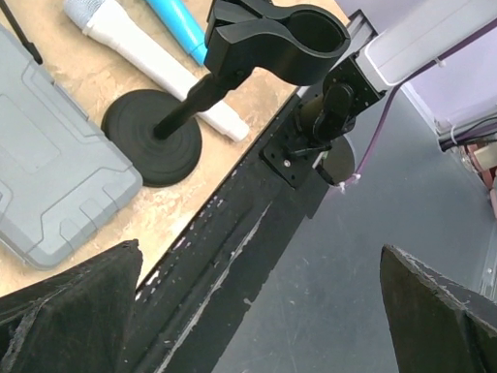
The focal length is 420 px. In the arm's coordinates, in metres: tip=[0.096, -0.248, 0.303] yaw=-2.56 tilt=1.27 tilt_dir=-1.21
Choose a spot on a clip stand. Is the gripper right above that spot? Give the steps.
Clip stand: at (200, 96)
Where the gripper would land: (80, 302)
Offset right in the picture ~ 0.043 m
Offset up in the picture ~ 0.164 m
Picture right, in the arm's axes = (cos(yaw), sin(yaw)) = (cos(-2.56), sin(-2.56)) = (-0.836, -0.549)
Picture up, in the arm's axes = (-sin(yaw), cos(yaw)) = (0.549, -0.836)
Move = offset right * picture right + offset up * picture up = 0.043 * (-0.836, -0.549) + 0.164 * (0.549, -0.836) = (0.054, -0.161) m
Target = tip + move = (0.096, -0.248) + (0.054, -0.161) = (0.150, -0.409) m
Length of the move = sqrt(0.054**2 + (-0.161)**2) = 0.170 m
Lined up (within 0.02 m)? 0.170 >= 0.02, so no
